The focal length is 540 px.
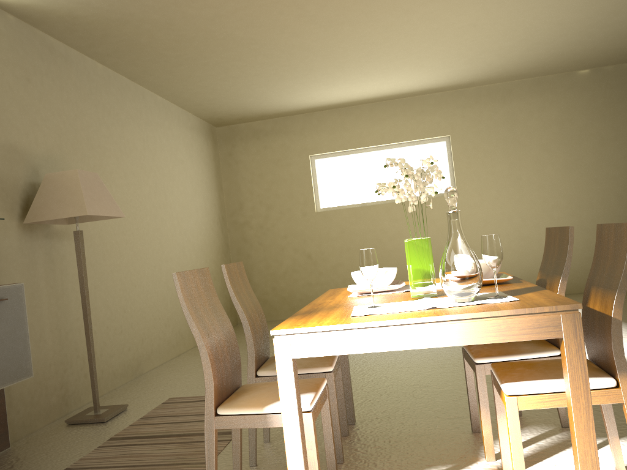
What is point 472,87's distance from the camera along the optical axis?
24.8 ft

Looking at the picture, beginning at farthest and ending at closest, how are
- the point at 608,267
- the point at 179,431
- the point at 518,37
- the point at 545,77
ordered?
1. the point at 545,77
2. the point at 518,37
3. the point at 179,431
4. the point at 608,267

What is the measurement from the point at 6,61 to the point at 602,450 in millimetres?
4378

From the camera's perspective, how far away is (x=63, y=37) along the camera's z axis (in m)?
4.47

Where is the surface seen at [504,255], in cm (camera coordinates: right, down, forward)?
(264, 28, 750)

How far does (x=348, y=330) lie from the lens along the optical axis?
1816 mm

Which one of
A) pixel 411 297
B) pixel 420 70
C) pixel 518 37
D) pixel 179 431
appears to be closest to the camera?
pixel 411 297

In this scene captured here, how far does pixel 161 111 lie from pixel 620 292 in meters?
5.54

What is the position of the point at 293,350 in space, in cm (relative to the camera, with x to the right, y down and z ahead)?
(-7, 39, 184)

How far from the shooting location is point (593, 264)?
2.23 m

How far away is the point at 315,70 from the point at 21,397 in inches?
168

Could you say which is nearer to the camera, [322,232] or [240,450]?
[240,450]

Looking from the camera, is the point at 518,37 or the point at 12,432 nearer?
the point at 12,432

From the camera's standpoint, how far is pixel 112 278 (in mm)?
4926

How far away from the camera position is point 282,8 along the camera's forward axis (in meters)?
4.40

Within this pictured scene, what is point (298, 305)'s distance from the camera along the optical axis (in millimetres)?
8007

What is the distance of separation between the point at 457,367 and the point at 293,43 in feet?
10.8

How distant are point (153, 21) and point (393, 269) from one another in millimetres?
3049

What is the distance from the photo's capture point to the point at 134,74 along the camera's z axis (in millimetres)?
5547

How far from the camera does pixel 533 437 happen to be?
266 cm

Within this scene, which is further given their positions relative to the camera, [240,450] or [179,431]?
[179,431]

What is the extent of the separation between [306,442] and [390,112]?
251 inches

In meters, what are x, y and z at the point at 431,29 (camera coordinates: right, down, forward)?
(1.13, -1.98, 5.21)
